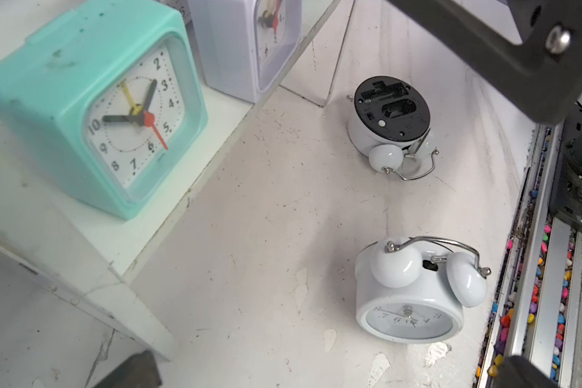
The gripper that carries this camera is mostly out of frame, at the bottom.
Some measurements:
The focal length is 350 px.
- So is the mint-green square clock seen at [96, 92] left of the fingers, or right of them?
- left
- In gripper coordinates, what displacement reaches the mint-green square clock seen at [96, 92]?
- left: 7.2 centimetres, up: 6.2 centimetres, forward: 4.4 centimetres
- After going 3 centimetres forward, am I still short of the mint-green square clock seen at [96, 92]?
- yes
